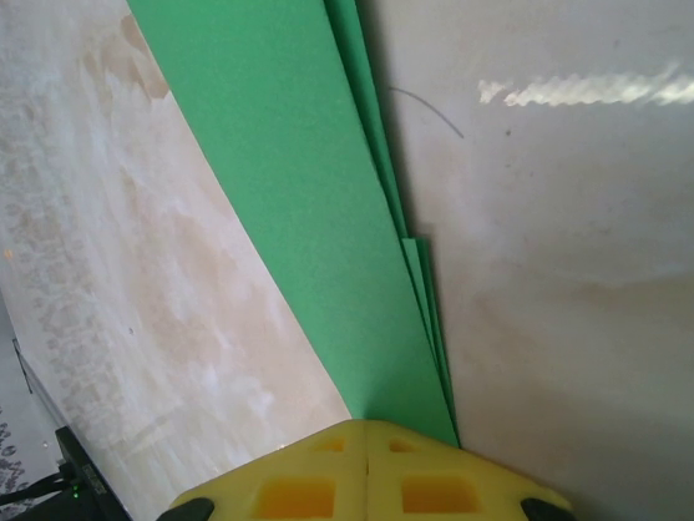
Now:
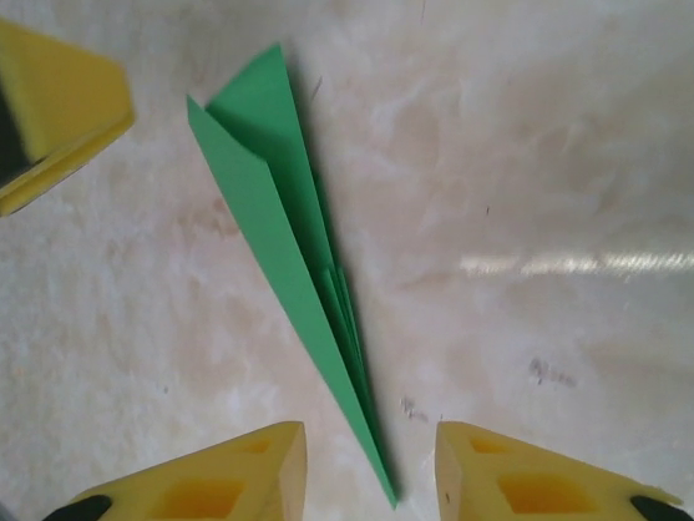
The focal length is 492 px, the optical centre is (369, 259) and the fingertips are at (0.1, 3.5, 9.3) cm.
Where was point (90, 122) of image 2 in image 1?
out of view
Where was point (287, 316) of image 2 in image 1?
[276, 282]
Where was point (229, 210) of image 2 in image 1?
[147, 43]
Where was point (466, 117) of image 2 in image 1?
out of view
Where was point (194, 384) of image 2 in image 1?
[159, 336]
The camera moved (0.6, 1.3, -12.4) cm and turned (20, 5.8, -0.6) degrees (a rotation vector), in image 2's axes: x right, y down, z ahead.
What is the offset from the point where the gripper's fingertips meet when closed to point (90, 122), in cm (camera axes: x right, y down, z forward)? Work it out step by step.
Same point in image 1: out of view, so can't triangulate
Depth ≈ 11.9 cm
Right of the camera = (x - centre x) · depth / focal length = (90 - 369) · 11.9 / 492 = -6.7 cm
Down from the camera = (y - centre y) · depth / focal length = (122 - 259) · 11.9 / 492 = -3.3 cm
From the fingertips = (right, down, depth) - fingertips = (-6.7, -3.3, 11.9) - (0.1, 3.5, 9.3) = (-6.8, -6.8, 2.6) cm
Is that point where the fingertips would close? no
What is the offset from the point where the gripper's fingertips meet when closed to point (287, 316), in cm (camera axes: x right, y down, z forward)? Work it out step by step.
Same point in image 1: (276, 282)
Lens distortion: small
With the camera's turn undone = (276, 282) rotated by (-20, -5.8, 0.6) degrees = (211, 466)
Shift in y = 466 - 316 = 150 px
Pixels from centre = 466 - 259 = 207 px
Depth = (focal length · move down - pixels from centre · move ahead) / shift = (492 · 1.3 - 207 · (-12.4)) / 150 = (639.6 - (-2566.8)) / 150 = 3206.4 / 150 = 21.4 cm
Right of the camera = (x - centre x) · depth / focal length = (287 - 369) · 21.4 / 492 = -3.6 cm
Down from the camera = (y - centre y) · depth / focal length = (316 - 259) · 21.4 / 492 = 2.5 cm
From the fingertips = (right, down, depth) - fingertips = (-3.6, 2.5, 21.4) - (0.1, 3.5, 9.3) = (-3.7, -1.0, 12.1) cm
Is that point where the fingertips would close? no
